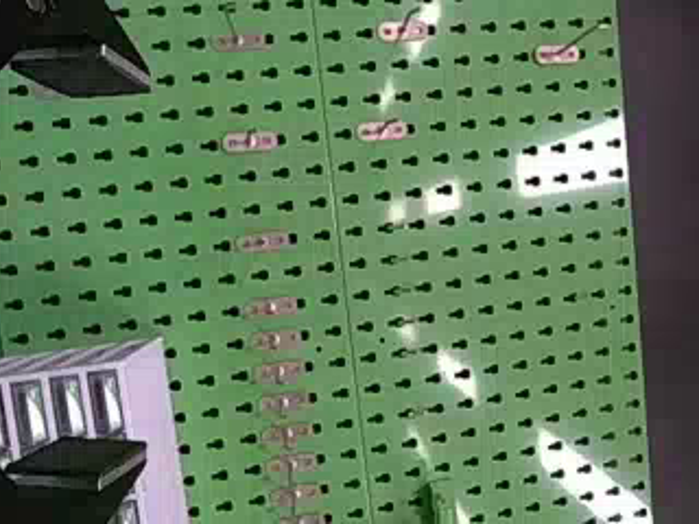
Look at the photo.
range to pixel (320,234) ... 0.74 metres
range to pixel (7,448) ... 0.55 metres
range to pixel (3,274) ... 0.69 metres
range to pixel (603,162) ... 0.76 metres
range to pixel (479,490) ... 0.78 metres
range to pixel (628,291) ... 0.79 metres
